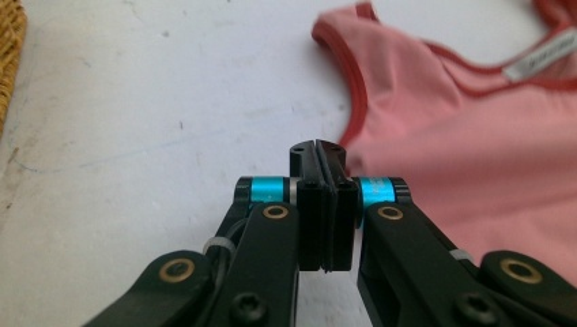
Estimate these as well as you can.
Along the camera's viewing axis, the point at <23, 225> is 13.3 cm out.
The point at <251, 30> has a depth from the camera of 23.0 cm.
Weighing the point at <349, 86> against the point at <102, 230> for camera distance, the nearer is the point at <102, 230>.
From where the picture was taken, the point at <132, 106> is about 17.9 cm away.
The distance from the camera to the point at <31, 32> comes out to 22.7 cm.
